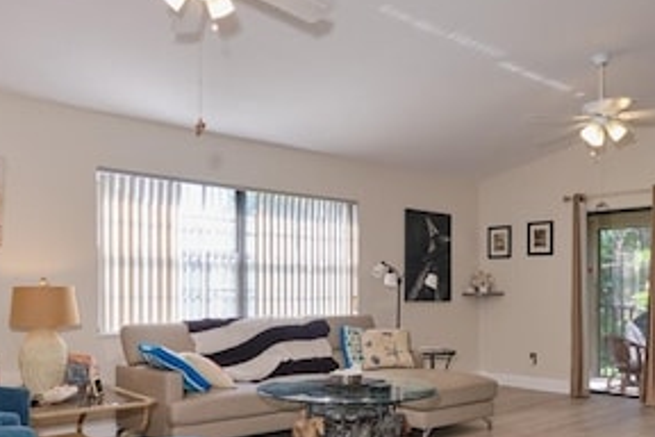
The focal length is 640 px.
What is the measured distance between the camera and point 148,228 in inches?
215

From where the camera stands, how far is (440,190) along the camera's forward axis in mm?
7752

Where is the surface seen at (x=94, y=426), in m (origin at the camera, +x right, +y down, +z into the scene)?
(-1.76, 1.60, 4.82)

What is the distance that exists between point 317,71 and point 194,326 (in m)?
2.22

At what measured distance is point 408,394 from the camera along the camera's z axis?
3.76 metres

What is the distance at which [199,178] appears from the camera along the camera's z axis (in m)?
5.75

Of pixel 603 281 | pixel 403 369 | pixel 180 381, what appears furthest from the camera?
pixel 603 281

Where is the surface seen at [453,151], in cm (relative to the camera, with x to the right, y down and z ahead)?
(138, -68, 700)

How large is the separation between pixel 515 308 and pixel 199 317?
393cm

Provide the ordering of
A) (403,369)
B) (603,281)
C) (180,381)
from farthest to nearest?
(603,281), (403,369), (180,381)

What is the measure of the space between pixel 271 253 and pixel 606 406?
367 centimetres

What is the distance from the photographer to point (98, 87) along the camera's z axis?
15.8 feet

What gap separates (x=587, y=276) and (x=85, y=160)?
5.26 metres

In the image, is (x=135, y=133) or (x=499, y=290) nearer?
(x=135, y=133)

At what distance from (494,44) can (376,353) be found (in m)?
2.67

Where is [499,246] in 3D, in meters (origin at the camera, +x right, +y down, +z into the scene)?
(2.15, 0.39, 7.88)

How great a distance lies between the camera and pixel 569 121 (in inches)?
186

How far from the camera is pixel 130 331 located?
4.85 m

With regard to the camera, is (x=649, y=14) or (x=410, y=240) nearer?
(x=649, y=14)

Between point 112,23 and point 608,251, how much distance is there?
217 inches

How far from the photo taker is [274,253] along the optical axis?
20.4 feet

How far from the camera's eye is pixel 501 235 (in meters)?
7.88

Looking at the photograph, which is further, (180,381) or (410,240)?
(410,240)
